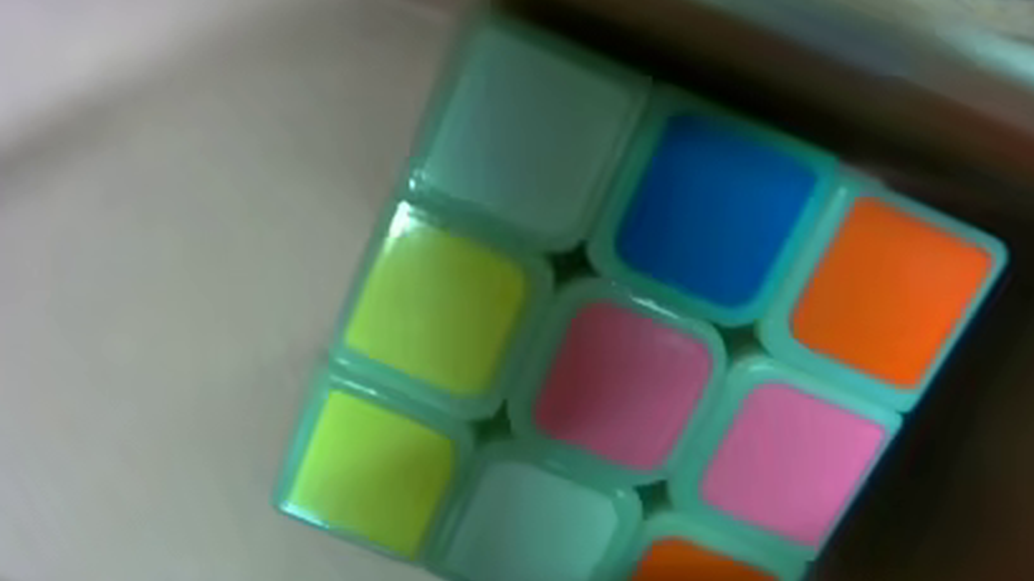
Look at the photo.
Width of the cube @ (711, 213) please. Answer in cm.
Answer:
1.8cm
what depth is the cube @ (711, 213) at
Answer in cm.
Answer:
7.7cm
